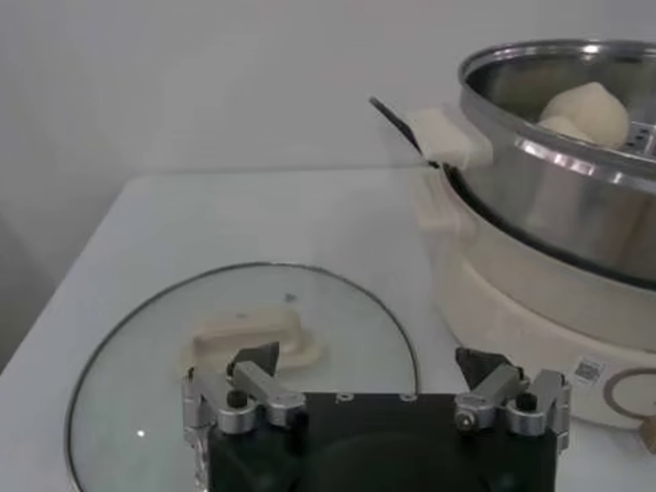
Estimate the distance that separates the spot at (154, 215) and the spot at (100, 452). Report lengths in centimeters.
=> Approximately 31.7 cm.
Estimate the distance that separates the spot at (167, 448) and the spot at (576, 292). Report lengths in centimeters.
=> Approximately 30.9 cm.
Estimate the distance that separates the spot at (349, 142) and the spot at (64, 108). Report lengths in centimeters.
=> Approximately 38.7 cm.
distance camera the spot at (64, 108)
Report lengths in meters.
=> Around 0.596 m.
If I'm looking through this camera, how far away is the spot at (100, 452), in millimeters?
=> The depth is 323 mm.
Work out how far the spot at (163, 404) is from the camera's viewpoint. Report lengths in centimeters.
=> Close to 35.3 cm.
